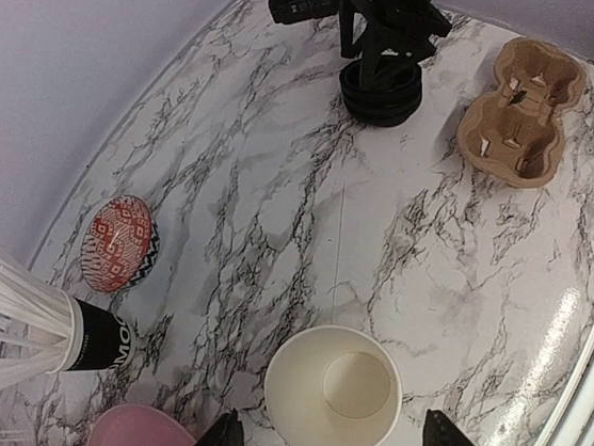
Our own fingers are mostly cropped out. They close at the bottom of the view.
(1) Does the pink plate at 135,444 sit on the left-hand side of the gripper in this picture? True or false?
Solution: True
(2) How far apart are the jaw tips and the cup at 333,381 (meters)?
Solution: roughly 0.230 meters
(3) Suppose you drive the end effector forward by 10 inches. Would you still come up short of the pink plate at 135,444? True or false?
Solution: False
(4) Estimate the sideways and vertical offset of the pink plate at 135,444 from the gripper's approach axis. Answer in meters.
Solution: 0.220 meters to the left, 0.254 meters down
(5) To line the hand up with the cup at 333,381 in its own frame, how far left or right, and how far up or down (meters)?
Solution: 0.002 meters to the right, 0.156 meters down
